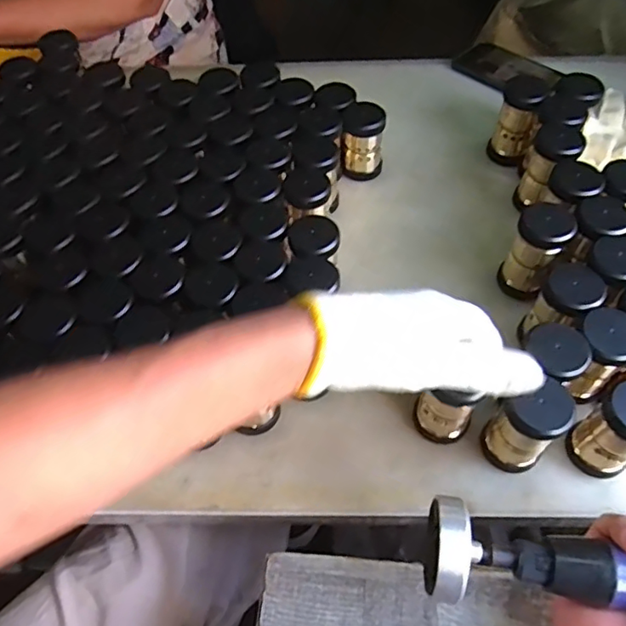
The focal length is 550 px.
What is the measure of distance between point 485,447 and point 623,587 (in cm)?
14.2

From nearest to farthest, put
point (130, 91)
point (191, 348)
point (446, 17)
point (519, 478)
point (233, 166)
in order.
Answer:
point (191, 348), point (519, 478), point (233, 166), point (130, 91), point (446, 17)

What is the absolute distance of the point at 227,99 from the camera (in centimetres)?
60.3

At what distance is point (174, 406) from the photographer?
0.299 meters

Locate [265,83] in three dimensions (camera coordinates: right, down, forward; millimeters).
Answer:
(-52, -255, 615)

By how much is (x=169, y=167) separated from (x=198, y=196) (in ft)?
0.181

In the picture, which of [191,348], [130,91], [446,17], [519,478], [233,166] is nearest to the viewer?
[191,348]

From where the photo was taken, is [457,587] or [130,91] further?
[130,91]

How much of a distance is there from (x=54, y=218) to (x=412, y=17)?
2201 mm

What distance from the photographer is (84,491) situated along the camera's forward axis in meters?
0.298

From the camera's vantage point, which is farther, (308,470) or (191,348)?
(308,470)

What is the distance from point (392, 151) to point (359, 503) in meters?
0.397

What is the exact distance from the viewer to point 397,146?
0.643 metres

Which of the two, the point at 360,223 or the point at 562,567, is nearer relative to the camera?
the point at 562,567

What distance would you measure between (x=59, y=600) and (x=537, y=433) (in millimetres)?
410

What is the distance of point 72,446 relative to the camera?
28.4cm

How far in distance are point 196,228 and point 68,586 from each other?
1.079 feet

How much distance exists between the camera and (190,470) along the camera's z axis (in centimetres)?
44.8

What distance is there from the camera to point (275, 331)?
0.312m

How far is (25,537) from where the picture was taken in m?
0.291

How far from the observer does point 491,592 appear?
39.0 centimetres

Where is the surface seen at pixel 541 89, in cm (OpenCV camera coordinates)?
(23.4, -22.9, 56.7)

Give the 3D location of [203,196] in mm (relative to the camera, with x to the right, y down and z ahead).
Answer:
(-102, -109, 518)
